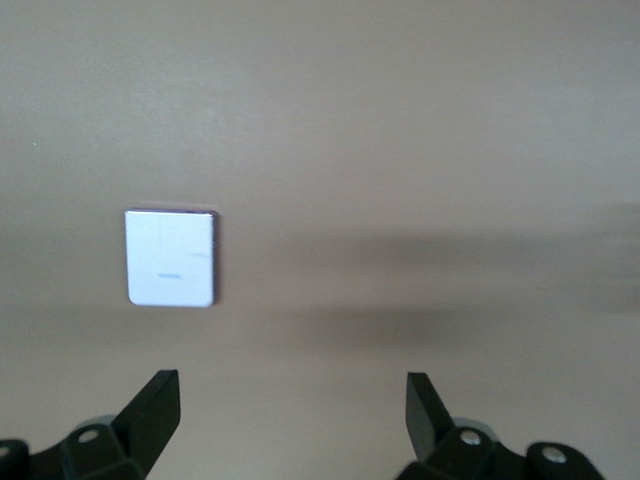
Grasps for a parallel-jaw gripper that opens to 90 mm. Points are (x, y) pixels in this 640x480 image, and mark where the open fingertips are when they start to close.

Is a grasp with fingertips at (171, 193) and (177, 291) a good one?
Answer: No

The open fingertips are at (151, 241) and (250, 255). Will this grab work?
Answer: No

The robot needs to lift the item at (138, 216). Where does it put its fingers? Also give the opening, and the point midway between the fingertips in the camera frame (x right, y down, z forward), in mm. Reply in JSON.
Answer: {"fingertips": [[125, 254], [224, 256]], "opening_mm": 90, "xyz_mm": [-134, 13, 350]}

